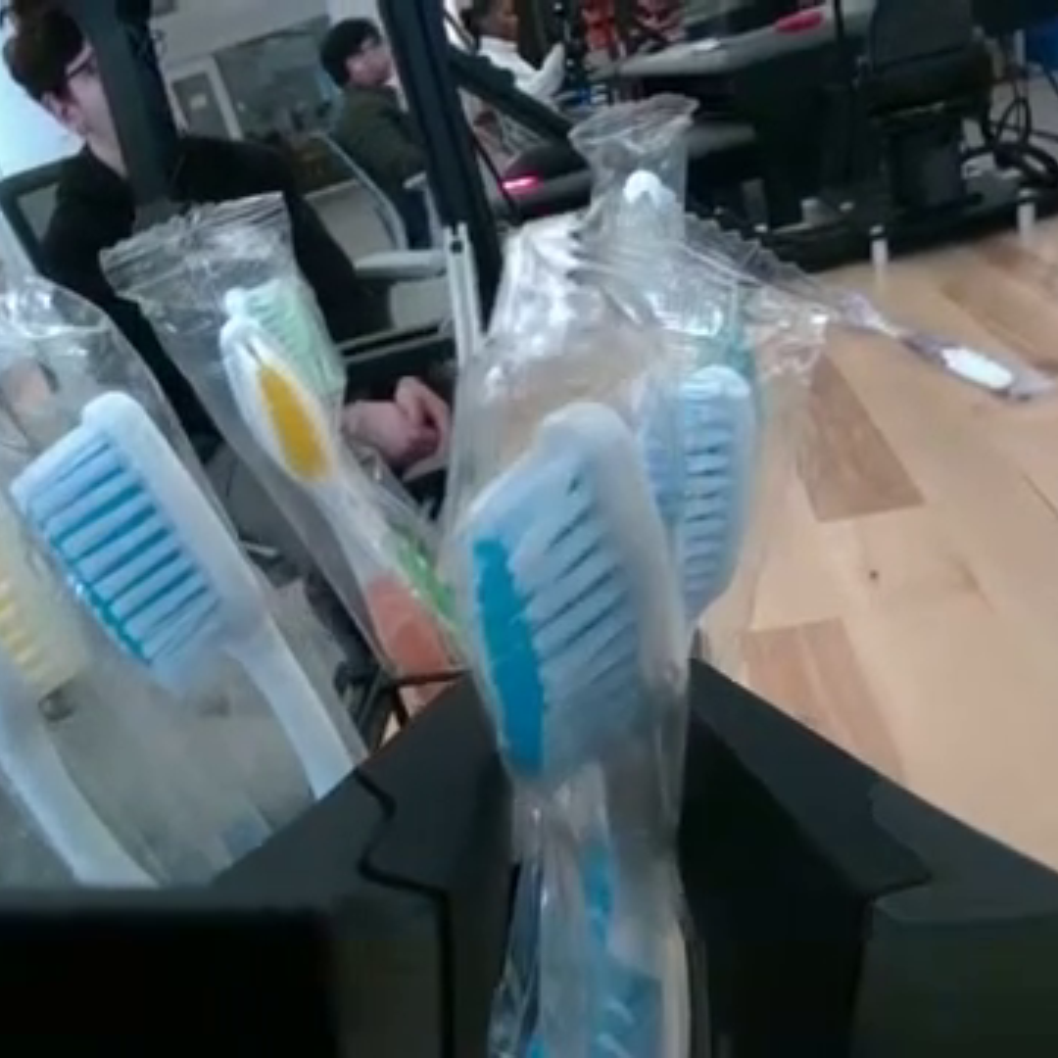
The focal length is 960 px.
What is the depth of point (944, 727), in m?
0.291
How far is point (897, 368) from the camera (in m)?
0.528
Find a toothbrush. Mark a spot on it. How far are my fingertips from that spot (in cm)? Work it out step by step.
Where the fingertips would meet: at (589, 697), depth ≈ 10.9 cm
Toothbrush: at (116, 504), depth ≈ 9.9 cm
Forward = object depth − fingertip depth = 9.9 − 10.9 = -1.0 cm
Right of the fingertips ≈ -5.0 cm
Down from the fingertips ≈ -2.2 cm
Total distance = √(forward² + right² + down²) = √((-1.0)² + (-5.0)² + (-2.2)²) = 5.6 cm
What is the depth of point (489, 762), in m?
0.080
